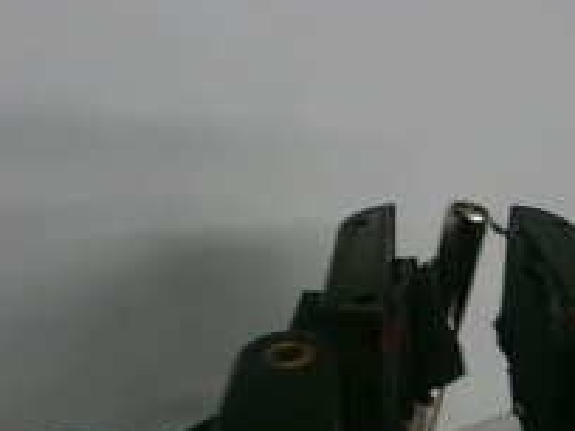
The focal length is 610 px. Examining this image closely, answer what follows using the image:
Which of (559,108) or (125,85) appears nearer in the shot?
(125,85)

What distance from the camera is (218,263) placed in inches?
5.24

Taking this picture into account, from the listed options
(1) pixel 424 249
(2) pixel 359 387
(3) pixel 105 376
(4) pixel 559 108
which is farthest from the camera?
(4) pixel 559 108

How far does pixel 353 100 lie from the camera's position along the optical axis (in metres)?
0.174

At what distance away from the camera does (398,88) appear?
0.603 feet

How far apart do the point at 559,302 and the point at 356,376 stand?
0.027 m

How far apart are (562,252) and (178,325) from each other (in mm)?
75

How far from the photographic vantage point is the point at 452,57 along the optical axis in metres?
0.203

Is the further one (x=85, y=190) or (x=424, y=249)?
(x=424, y=249)

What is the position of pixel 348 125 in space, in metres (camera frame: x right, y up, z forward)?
(0.017, 0.025, 0.168)

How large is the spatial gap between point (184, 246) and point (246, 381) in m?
0.070

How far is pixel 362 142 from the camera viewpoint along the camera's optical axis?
0.167m

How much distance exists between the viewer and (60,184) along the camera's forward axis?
0.129m

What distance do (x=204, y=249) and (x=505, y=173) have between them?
0.103m

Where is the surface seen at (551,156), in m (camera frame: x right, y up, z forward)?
(0.091, 0.021, 0.200)

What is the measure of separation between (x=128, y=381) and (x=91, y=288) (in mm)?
19

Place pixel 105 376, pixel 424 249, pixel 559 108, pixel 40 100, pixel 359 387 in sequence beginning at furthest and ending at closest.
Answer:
pixel 559 108
pixel 424 249
pixel 40 100
pixel 105 376
pixel 359 387

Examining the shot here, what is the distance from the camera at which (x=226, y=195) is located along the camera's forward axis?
14.2 centimetres

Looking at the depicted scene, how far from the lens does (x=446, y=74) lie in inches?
7.79

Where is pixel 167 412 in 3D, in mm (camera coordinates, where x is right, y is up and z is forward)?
(-21, -36, 115)

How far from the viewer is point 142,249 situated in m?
0.128

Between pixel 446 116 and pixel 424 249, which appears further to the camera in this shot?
pixel 446 116

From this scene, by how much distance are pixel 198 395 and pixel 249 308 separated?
21 millimetres
